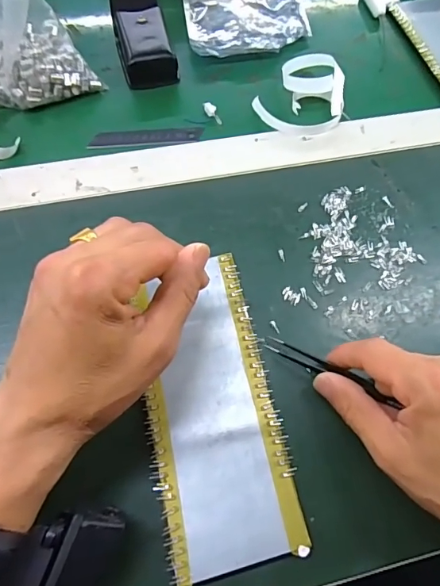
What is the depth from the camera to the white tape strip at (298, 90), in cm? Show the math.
Edge pixels: (251, 104), (344, 104)
Actual size across the line of sight ≈ 8.7 cm
Apparent size = 344 − 251 = 93 px
Focal length ≈ 440 px
Depth = focal length × actual size / apparent size = 440 × 8.7 / 93 = 41.2 cm
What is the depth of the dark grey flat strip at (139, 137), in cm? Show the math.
Edge pixels: (91, 140), (202, 134)
Actual size across the line of sight ≈ 10.0 cm
Apparent size = √((202 − 91)² + (140 − 134)²) = 111 px
Depth = focal length × actual size / apparent size = 440 × 10.0 / 111 = 39.6 cm
